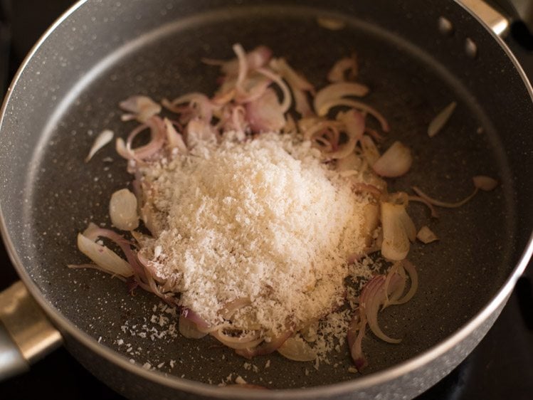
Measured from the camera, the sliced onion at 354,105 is 44.0 cm away.
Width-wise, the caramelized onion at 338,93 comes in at 0.7 cm.
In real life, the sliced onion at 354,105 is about 2.9 cm long.
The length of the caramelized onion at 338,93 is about 2.6 cm.
